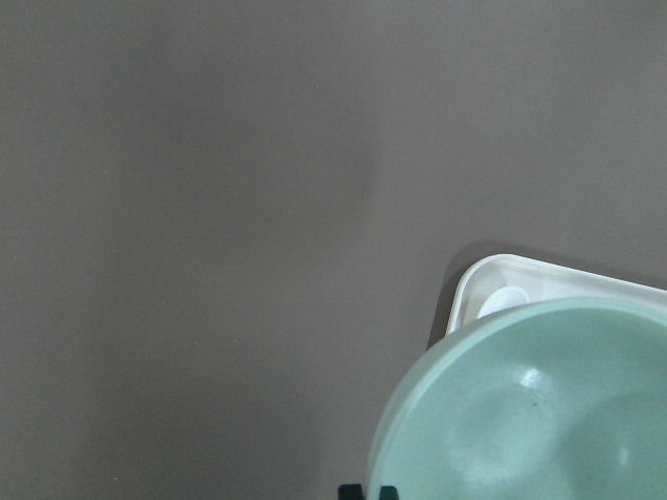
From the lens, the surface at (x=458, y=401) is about 20 centimeters away.
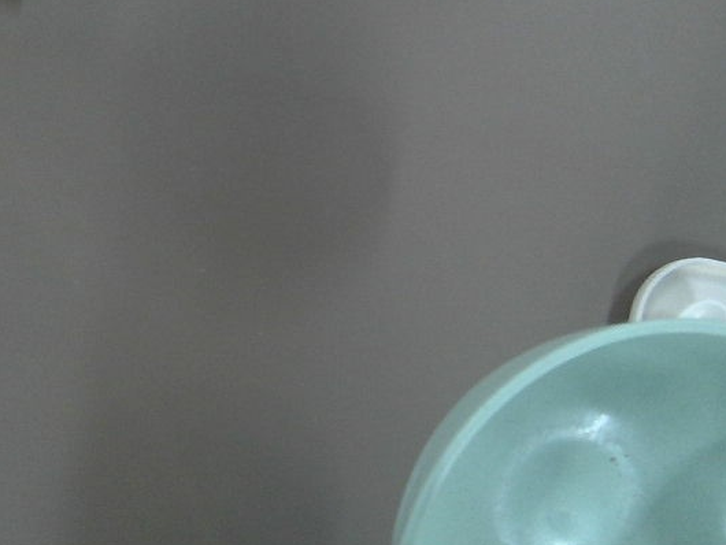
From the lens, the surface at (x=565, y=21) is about 34 centimeters away.
